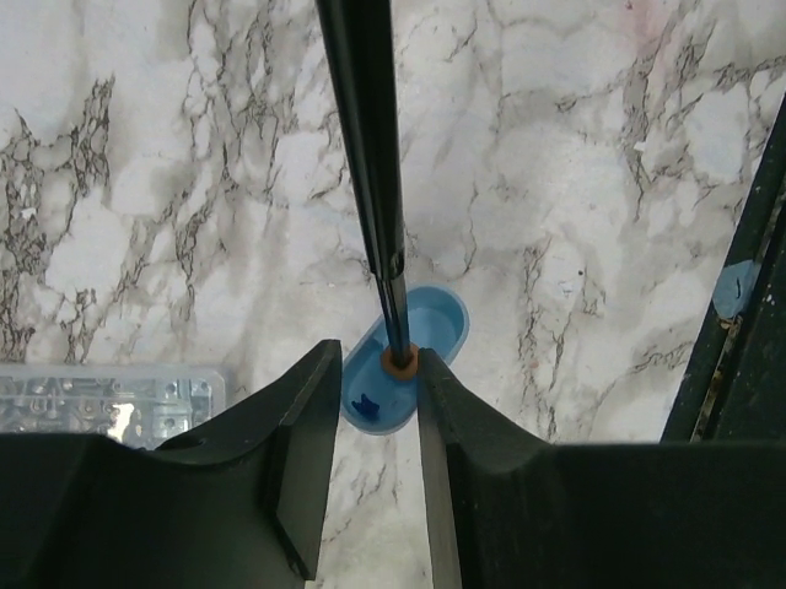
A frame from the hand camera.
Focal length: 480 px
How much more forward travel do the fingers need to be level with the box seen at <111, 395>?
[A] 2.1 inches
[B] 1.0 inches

A

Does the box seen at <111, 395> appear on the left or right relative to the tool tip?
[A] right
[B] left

B

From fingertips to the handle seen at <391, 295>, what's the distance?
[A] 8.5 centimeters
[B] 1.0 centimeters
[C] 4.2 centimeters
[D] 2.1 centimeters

C

